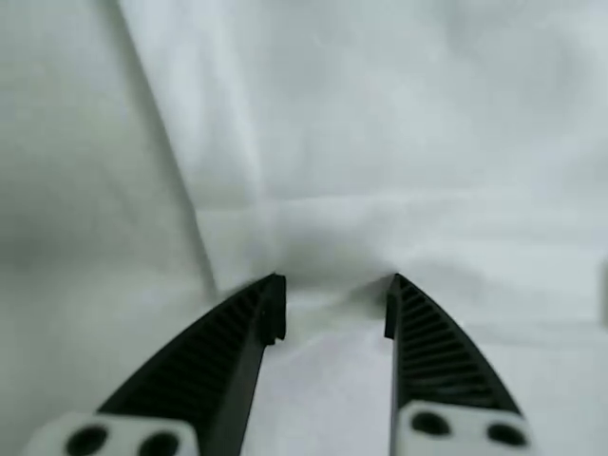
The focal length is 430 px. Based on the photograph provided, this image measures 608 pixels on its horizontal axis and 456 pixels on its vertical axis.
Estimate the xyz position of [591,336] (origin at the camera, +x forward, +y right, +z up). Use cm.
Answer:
(13.9, 9.3, -3.5)

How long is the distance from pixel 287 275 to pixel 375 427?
69mm

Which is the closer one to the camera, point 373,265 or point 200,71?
point 200,71

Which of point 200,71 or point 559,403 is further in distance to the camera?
point 559,403

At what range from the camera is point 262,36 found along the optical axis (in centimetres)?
10.4

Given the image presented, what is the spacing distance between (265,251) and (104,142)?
53 mm

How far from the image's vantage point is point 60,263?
5.00 inches

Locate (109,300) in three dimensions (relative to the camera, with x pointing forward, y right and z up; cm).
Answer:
(13.2, -5.9, -2.2)

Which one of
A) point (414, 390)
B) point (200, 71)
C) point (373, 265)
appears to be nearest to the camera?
point (414, 390)

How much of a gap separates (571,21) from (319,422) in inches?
5.58

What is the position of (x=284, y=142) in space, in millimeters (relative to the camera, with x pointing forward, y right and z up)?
(115, -5, 23)

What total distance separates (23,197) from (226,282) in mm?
61

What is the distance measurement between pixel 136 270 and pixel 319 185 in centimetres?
6.0

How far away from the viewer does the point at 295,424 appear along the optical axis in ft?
0.499

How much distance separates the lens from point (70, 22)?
10.2 cm

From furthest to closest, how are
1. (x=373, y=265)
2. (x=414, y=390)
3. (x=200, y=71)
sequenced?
1. (x=373, y=265)
2. (x=200, y=71)
3. (x=414, y=390)

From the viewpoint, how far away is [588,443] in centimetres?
15.5

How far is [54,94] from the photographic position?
108 millimetres

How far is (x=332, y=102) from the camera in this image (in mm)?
111

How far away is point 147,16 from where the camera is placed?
102mm

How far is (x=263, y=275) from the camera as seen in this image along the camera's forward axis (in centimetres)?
13.0

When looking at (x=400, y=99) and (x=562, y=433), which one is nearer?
(x=400, y=99)

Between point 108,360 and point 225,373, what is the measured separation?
2.67 inches
